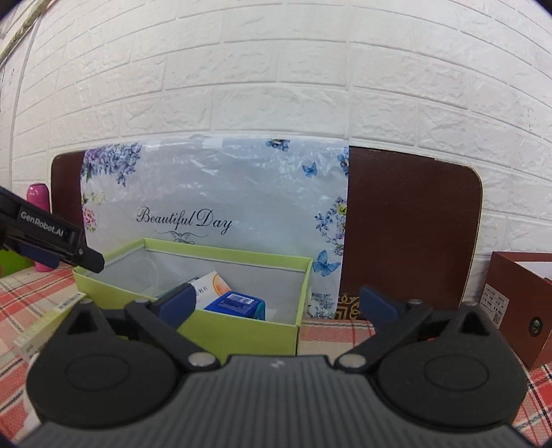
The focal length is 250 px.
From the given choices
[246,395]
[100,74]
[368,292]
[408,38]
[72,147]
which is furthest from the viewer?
[72,147]

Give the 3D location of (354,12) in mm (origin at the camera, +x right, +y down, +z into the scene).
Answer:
(123, -331, 287)

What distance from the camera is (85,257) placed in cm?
15.7

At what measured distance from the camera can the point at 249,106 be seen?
34.9cm

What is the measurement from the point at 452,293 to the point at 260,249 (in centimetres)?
30.6

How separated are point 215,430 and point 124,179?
43.9cm

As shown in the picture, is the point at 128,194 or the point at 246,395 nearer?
the point at 246,395

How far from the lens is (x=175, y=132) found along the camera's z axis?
0.375m

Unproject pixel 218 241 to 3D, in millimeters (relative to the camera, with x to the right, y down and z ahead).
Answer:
(-85, 26, 368)

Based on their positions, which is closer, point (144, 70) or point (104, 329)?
point (104, 329)

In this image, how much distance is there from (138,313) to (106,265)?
29.5cm

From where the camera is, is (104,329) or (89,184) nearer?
(104,329)

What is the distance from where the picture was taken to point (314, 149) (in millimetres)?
324

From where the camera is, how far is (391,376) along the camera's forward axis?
0.047m

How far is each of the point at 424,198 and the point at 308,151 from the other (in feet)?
0.567

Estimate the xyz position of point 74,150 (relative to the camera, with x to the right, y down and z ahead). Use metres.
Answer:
(-0.449, -0.163, 0.424)

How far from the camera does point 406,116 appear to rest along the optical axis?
31.1cm

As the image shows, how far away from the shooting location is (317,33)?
307 millimetres

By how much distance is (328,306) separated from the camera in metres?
0.358

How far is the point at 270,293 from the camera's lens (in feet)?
1.176

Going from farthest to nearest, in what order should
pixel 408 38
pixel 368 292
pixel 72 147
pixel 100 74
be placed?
1. pixel 72 147
2. pixel 100 74
3. pixel 408 38
4. pixel 368 292

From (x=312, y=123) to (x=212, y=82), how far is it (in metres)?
0.171

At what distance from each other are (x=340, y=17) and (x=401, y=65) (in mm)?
122
